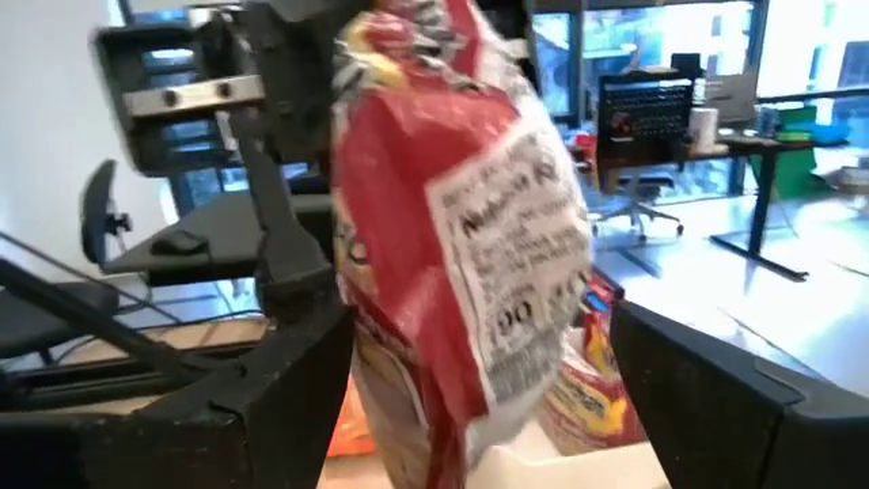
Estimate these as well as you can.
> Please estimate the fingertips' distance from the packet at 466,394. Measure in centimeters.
2.3 cm
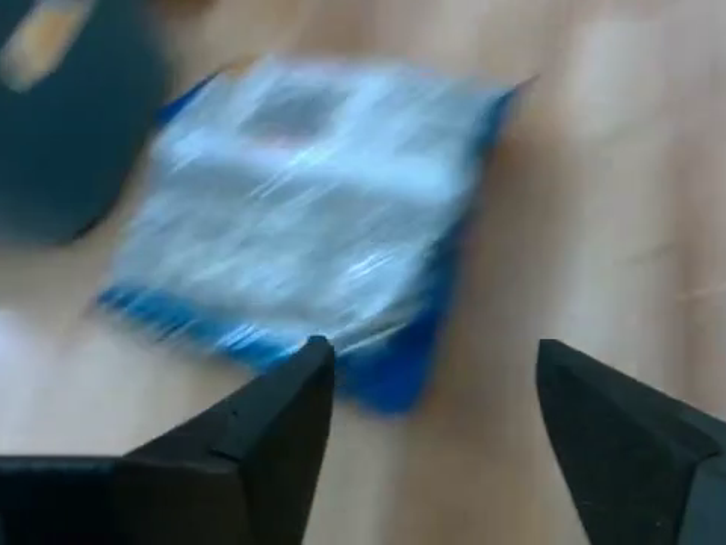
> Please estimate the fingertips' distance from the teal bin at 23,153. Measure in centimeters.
15.8 cm
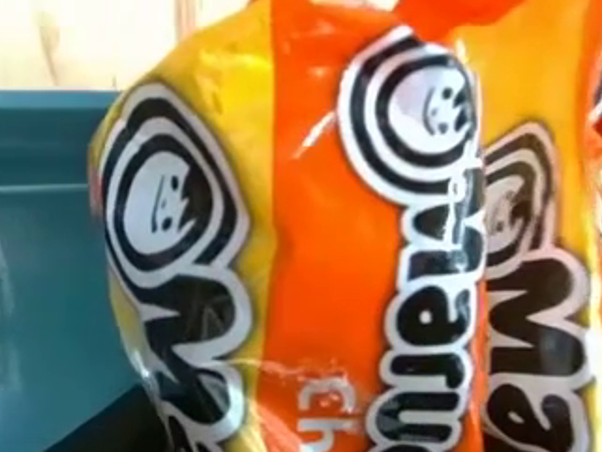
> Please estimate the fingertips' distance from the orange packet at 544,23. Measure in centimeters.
7.0 cm
